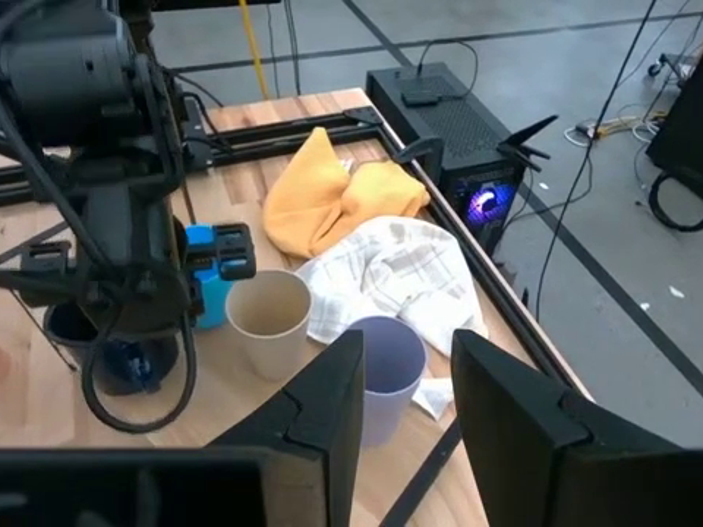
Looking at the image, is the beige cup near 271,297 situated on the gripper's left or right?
That's left.
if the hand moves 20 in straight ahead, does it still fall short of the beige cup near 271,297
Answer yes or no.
no
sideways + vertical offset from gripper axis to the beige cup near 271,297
It's 4.4 in left and 5.7 in down in the gripper's frame.
